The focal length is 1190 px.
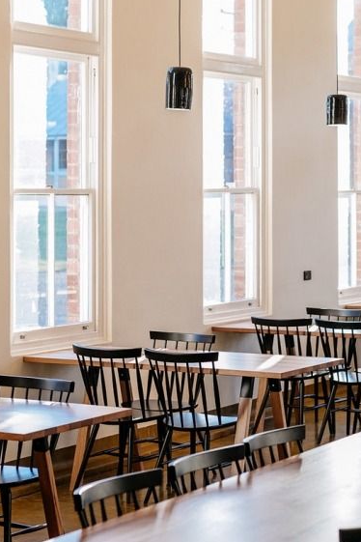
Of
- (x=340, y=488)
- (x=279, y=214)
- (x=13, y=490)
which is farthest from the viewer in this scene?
(x=279, y=214)

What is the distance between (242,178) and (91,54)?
1.91 metres

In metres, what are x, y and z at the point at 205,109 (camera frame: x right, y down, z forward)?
(0.17, -1.09, 8.03)

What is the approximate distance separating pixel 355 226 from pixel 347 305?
869 millimetres

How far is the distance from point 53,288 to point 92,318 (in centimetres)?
35

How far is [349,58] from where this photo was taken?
9682 millimetres

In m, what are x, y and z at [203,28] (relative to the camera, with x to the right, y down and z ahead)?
(0.15, -1.62, 7.87)

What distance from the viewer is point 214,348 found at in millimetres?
7914

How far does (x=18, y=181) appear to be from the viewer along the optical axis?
6611mm

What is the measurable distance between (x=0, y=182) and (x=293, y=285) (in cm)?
317

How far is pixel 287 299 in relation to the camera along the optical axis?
28.8ft

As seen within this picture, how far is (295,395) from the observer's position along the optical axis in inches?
331

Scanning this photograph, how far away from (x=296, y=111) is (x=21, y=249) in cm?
301

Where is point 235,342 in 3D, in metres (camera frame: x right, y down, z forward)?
(0.37, 0.49, 8.18)

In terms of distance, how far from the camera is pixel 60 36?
6726mm

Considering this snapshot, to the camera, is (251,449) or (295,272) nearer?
(251,449)

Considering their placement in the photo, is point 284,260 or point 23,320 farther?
point 284,260

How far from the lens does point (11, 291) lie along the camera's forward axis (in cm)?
642

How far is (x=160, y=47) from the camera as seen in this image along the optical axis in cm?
738

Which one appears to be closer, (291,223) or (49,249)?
(49,249)

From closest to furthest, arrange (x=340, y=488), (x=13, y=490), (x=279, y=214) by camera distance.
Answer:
(x=340, y=488)
(x=13, y=490)
(x=279, y=214)

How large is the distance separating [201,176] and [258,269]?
1037 millimetres

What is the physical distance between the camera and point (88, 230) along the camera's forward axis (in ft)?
23.1
